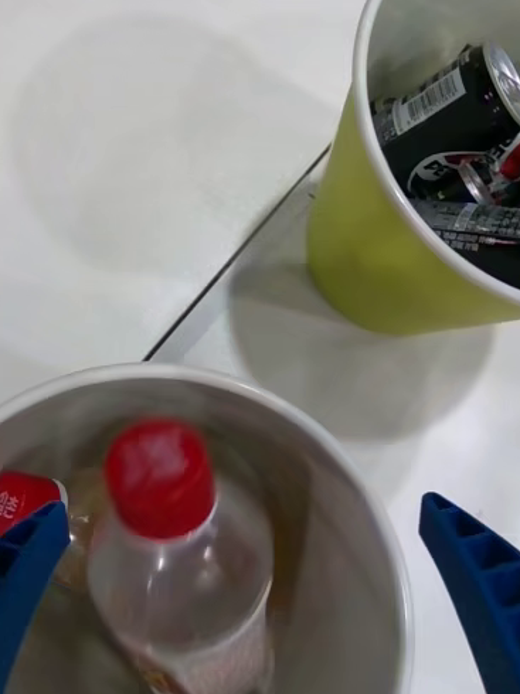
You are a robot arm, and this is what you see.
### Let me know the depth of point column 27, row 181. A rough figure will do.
0.44 metres

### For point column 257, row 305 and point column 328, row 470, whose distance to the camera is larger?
point column 257, row 305

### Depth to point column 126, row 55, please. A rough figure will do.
0.47 metres

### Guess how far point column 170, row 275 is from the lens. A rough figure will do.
0.45 metres

